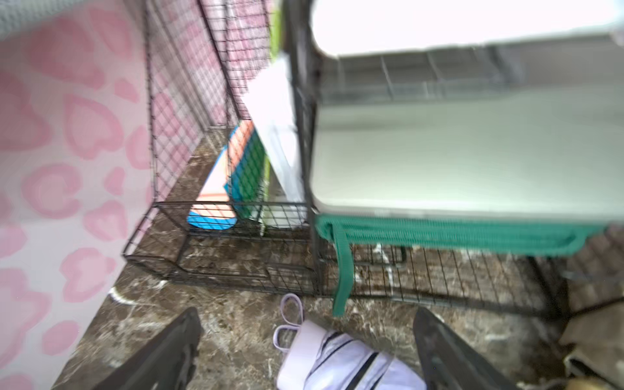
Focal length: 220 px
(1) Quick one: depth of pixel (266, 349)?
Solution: 0.211 m
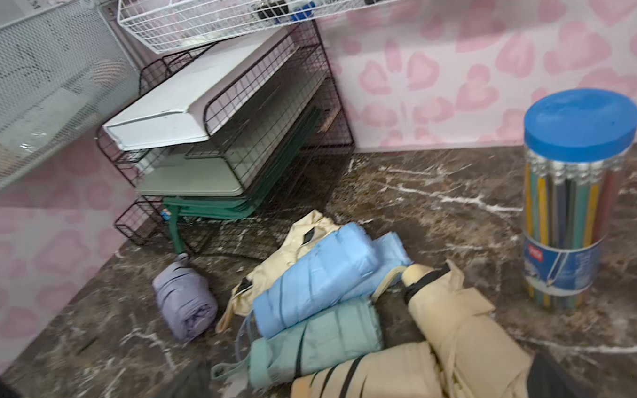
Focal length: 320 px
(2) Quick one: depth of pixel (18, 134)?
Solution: 0.568 m
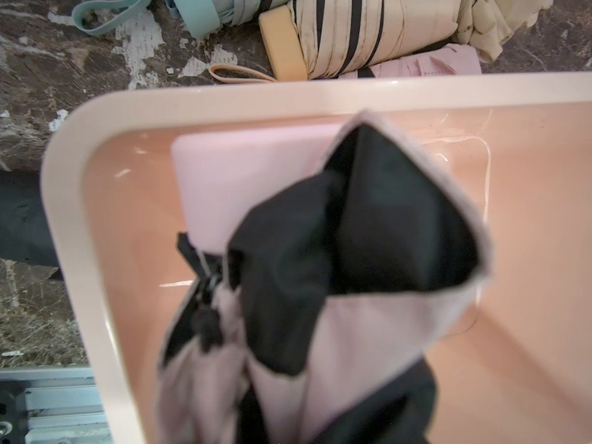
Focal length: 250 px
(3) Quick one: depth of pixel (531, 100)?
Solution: 0.102 m
